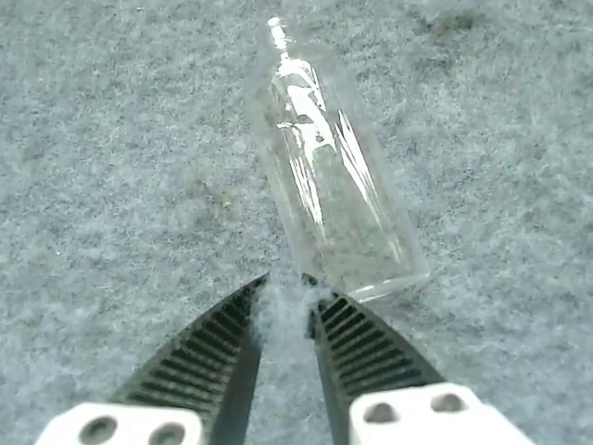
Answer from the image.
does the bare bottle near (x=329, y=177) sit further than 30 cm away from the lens No
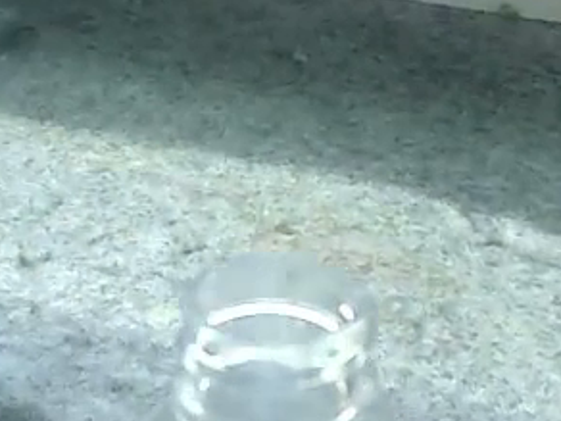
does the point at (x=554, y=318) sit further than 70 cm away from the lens No
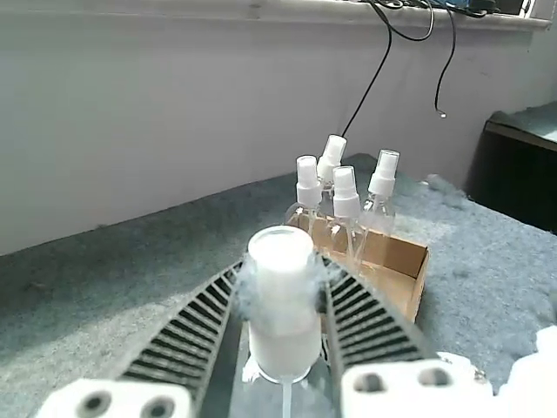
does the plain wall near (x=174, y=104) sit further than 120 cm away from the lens No
